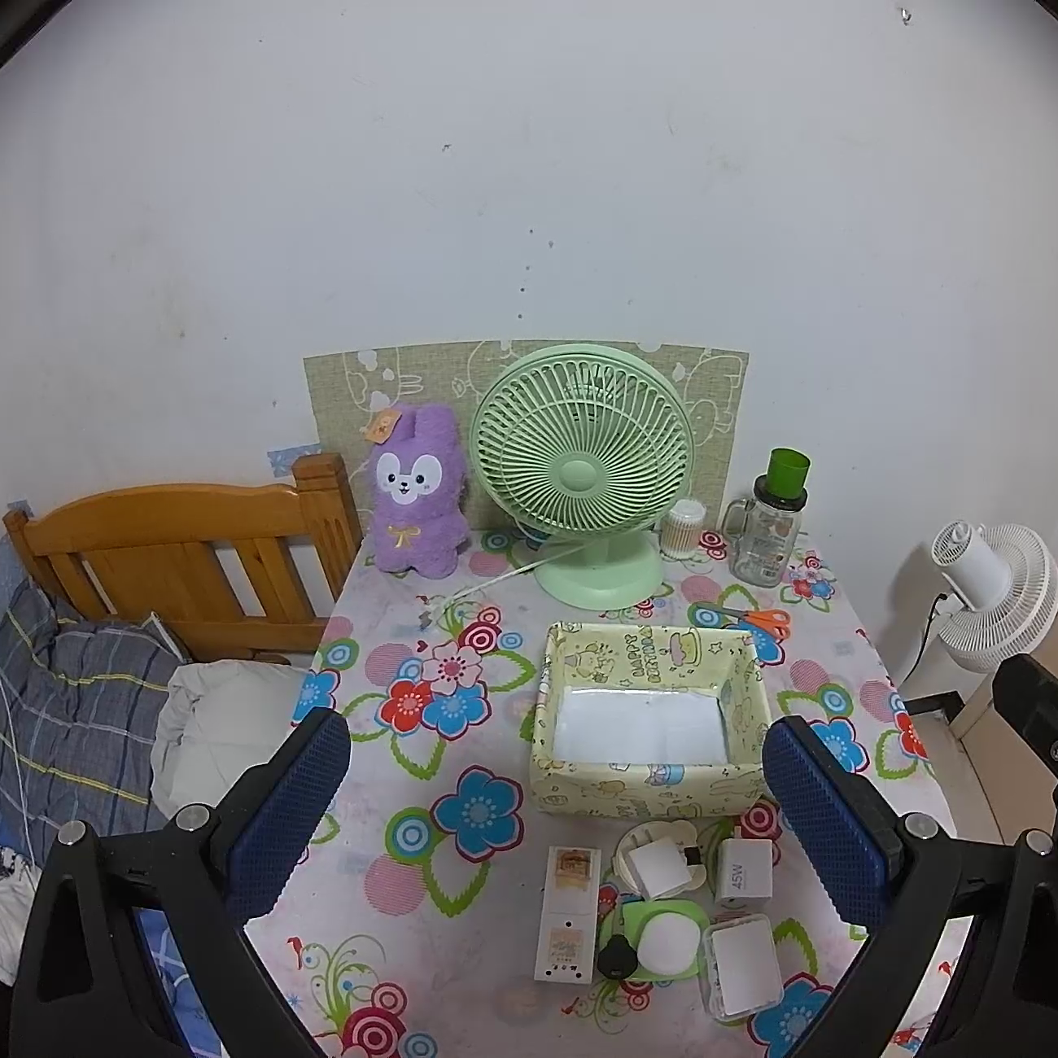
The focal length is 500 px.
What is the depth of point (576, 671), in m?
0.50
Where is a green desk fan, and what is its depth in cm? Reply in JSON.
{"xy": [579, 479], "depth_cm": 46.1}
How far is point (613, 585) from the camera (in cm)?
63.6
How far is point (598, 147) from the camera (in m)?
0.42
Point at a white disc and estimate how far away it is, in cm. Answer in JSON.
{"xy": [665, 936], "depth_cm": 30.5}
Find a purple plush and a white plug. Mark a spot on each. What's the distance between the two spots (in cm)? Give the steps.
Purple plush: at (416, 504), depth: about 61.4 cm
White plug: at (657, 863), depth: about 35.1 cm
Difference across the image: about 41.1 cm
Depth difference = 61.4 - 35.1 = 26.3 cm
Total distance = sqrt(difference across the image^2 + depth difference^2) = sqrt(41.1^2 + 26.3^2) = 48.8 cm
